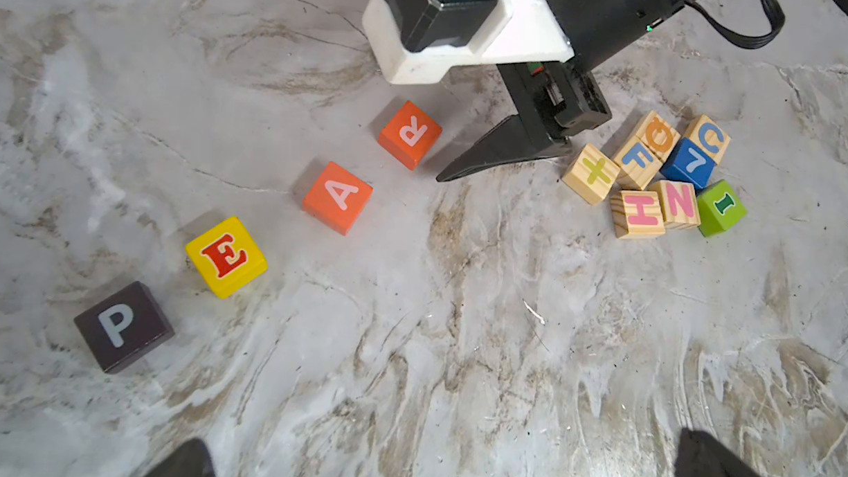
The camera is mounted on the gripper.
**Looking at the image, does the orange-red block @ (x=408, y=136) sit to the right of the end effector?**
No

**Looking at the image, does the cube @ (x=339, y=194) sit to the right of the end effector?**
No

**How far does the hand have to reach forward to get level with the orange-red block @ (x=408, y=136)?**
Approximately 8.5 in

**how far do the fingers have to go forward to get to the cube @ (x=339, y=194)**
Approximately 7.0 in

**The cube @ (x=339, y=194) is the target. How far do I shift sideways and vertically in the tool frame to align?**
Left 2.5 in, down 1.3 in

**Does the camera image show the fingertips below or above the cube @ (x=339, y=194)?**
Below

